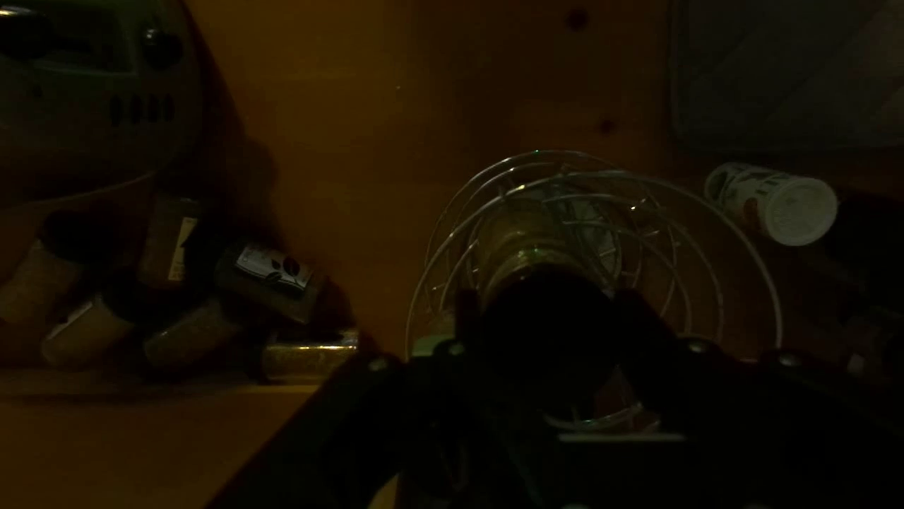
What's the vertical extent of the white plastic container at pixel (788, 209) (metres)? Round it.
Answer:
0.09 m.
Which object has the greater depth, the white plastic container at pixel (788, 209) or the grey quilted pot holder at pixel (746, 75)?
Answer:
The grey quilted pot holder.
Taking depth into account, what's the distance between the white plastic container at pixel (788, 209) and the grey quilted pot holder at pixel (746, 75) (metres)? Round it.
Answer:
0.11 m.
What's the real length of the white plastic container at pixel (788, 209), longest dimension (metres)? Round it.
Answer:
0.09 m.
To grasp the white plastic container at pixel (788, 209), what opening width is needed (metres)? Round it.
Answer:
0.04 m.
